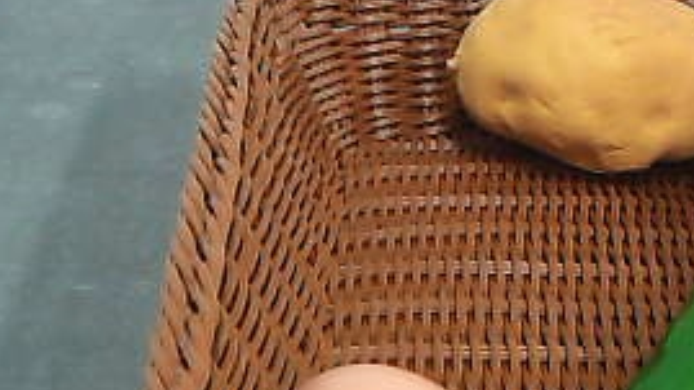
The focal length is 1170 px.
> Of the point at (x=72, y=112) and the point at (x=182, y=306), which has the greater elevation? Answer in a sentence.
The point at (x=182, y=306) is higher.
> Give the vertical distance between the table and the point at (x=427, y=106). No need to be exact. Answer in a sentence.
Its height is 2 cm.
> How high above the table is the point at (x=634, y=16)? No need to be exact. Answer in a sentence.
It's 7 cm up.
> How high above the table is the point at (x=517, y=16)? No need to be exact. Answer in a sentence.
Its height is 7 cm.
